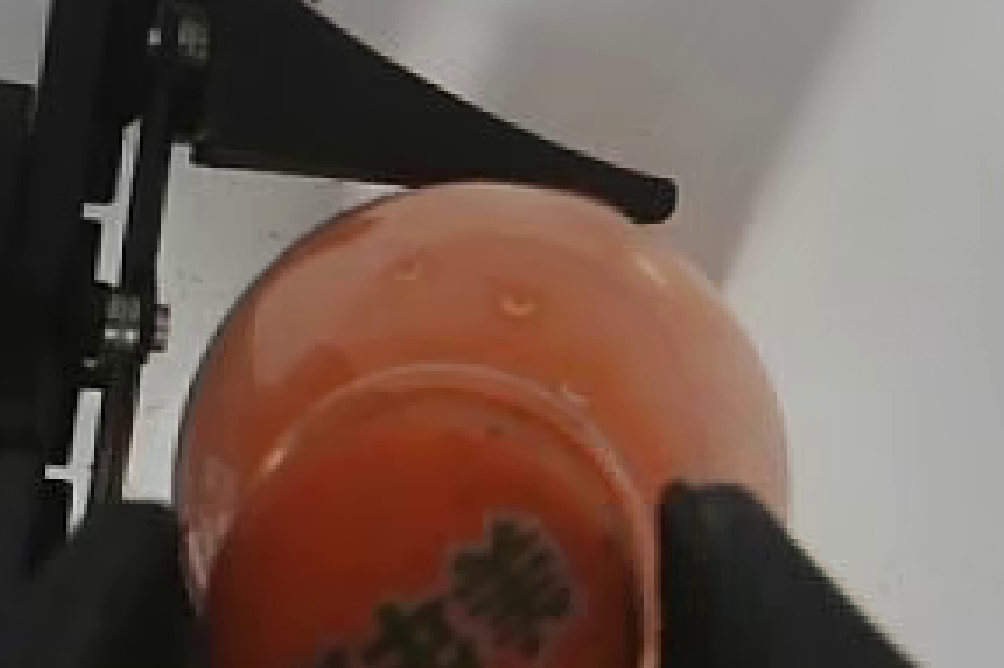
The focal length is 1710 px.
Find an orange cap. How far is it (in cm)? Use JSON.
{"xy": [421, 606], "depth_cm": 11.3}
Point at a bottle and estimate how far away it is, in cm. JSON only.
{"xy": [446, 407], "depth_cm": 11.5}
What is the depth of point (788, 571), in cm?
10.3
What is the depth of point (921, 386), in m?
0.348
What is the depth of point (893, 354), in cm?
34.9
